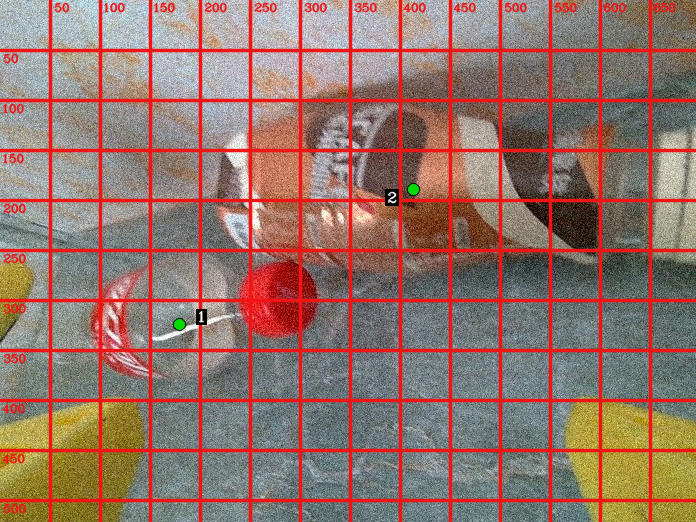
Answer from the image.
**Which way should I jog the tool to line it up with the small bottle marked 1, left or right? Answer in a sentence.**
In the photo, the small bottle marked 1 is found to the left of the gripper.

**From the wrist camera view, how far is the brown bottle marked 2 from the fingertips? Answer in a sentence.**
From the fingertips, the distance to the brown bottle marked 2 comes to 63 millimeters.

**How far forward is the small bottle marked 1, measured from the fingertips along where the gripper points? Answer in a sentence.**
The approach depth from the fingertips to the small bottle marked 1 is about 101 millimeters.

